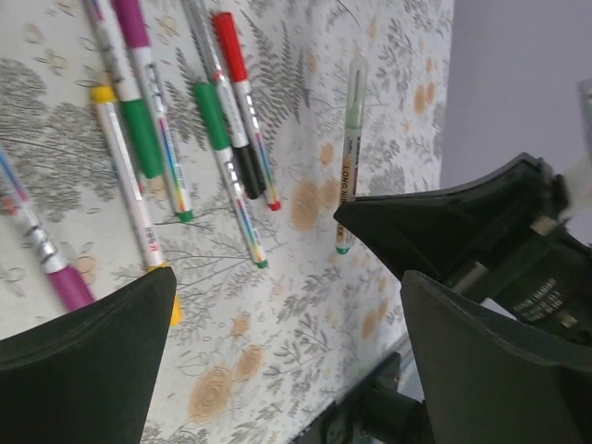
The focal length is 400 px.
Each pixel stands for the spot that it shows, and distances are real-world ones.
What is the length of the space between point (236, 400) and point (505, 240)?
23.3cm

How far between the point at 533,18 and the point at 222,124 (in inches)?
22.09

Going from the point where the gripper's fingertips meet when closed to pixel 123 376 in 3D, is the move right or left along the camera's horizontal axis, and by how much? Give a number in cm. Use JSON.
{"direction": "left", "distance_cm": 4.3}

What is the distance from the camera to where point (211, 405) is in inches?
11.61

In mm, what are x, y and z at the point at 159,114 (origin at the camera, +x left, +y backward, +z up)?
(75, -218, 59)

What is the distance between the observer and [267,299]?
332 millimetres

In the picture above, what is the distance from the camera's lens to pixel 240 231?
0.295 metres

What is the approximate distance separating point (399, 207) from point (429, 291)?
14.0 centimetres

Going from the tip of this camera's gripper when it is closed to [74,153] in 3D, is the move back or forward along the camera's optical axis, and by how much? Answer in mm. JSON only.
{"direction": "forward", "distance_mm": 45}

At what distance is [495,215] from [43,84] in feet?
0.774

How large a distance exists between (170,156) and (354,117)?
131 mm

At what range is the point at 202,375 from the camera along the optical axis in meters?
0.284

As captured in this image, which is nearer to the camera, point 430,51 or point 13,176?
point 13,176

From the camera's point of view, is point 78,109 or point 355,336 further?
point 355,336

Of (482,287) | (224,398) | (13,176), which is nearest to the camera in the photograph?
(13,176)

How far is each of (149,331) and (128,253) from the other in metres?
0.115

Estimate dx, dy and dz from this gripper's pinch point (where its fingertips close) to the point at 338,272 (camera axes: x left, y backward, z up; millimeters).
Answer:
(-47, -271, -33)

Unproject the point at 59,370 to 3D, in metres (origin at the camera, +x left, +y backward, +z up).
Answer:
(0.046, -0.075, -0.029)

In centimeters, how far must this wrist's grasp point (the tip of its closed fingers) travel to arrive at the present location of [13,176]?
12.6

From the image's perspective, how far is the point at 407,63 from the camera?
0.490m

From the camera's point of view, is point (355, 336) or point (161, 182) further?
point (355, 336)

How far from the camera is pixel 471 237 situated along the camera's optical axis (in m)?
0.230

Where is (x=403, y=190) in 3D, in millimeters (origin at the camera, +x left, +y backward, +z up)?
(-144, -534, 43)

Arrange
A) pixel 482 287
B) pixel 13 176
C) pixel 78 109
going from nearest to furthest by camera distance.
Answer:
1. pixel 13 176
2. pixel 78 109
3. pixel 482 287

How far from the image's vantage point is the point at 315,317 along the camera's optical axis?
398 millimetres

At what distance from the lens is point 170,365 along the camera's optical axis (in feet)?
0.850

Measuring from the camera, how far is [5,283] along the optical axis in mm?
177
